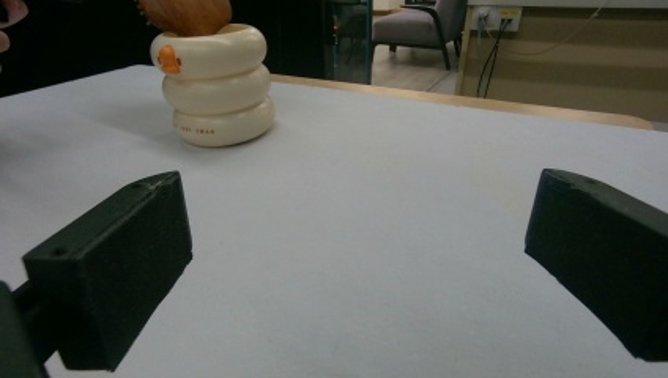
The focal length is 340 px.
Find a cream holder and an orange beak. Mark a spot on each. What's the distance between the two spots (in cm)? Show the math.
Cream holder: pixel (216, 82), depth ≈ 29.8 cm
Orange beak: pixel (167, 59), depth ≈ 28.1 cm
Offset across the image ≈ 3.7 cm
Depth offset = 29.8 - 28.1 = 1.7 cm
Distance = sqrt(offset across the image^2 + depth offset^2) = sqrt(3.7^2 + 1.7^2) = 4.1 cm
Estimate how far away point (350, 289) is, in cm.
18.1
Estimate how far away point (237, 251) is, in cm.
20.9
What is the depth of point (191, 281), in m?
0.19
